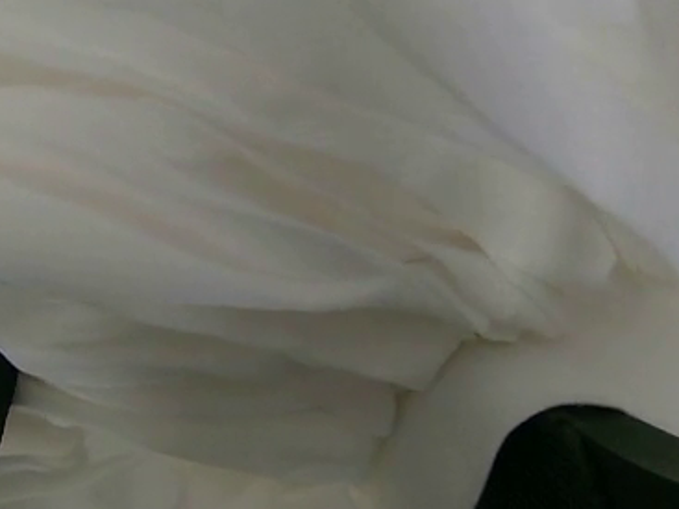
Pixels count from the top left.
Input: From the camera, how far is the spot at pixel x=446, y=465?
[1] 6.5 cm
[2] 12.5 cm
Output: 2
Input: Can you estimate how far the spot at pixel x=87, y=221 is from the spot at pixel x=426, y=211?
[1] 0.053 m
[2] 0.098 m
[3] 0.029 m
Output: 1
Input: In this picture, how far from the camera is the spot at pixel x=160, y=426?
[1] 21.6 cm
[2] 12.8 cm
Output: 2
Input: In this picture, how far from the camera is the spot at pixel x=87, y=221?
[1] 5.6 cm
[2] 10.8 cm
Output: 2
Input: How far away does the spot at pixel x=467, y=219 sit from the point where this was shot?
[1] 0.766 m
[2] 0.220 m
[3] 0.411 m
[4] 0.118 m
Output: 4
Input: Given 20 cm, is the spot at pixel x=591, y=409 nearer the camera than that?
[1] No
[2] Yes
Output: 2
